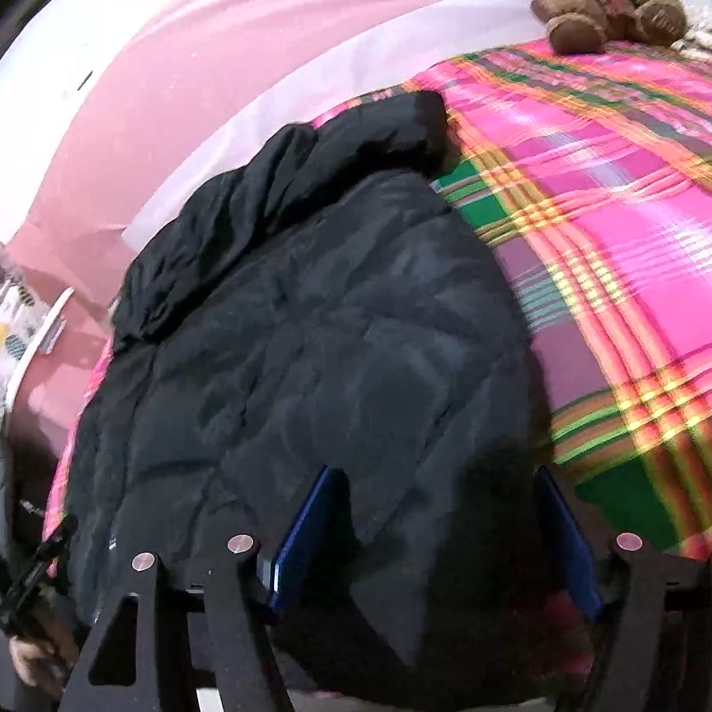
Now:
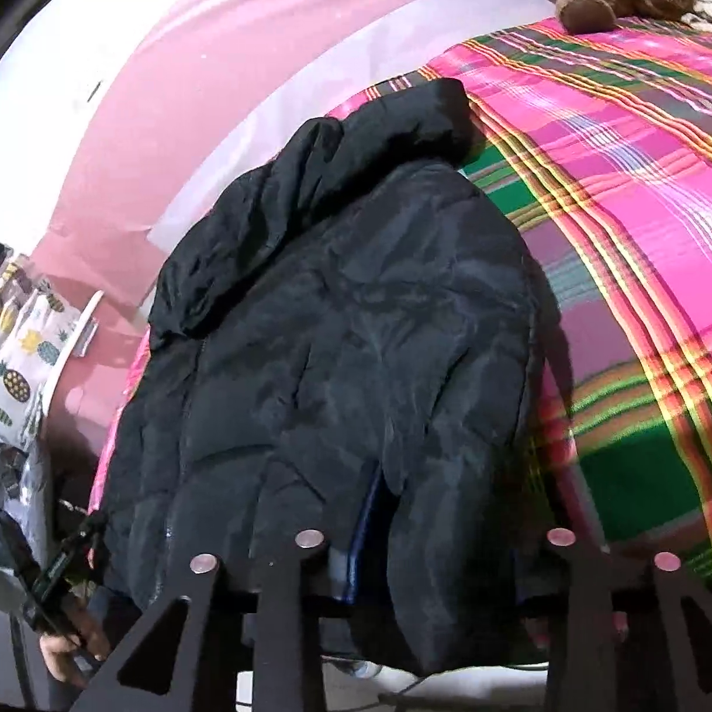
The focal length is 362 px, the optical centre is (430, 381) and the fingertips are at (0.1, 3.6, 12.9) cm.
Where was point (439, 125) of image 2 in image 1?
[413, 136]
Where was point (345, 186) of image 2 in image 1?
[313, 194]
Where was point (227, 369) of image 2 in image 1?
[177, 378]
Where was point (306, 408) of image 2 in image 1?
[253, 427]
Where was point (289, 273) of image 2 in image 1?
[247, 281]
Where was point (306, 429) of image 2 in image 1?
[251, 449]
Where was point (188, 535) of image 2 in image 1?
[130, 547]
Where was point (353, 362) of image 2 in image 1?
[301, 378]
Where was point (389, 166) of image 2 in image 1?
[358, 175]
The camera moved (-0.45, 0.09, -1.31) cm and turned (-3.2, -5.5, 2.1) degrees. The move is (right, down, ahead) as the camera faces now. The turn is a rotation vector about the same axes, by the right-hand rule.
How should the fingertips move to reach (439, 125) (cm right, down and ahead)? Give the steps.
Same point in image 1: (413, 136)
Lens distortion: too large to triangulate
Depth ~ 24.0 cm
Right of the camera ~ 0.7 cm
Down from the camera ~ -20.7 cm
Offset = (right, down, depth) - fingertips = (0.7, -20.7, 24.0) - (0.1, 3.6, 12.9) = (0.6, -24.3, 11.1) cm
Between the fingers? no
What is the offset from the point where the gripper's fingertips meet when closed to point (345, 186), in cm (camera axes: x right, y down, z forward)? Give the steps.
Same point in image 1: (313, 194)
Lens distortion: too large to triangulate
Depth ~ 26.2 cm
Right of the camera ~ -7.0 cm
Down from the camera ~ -16.1 cm
Offset = (right, down, depth) - fingertips = (-7.0, -16.1, 26.2) - (0.1, 3.6, 12.9) = (-7.1, -19.7, 13.3) cm
Between the fingers? no
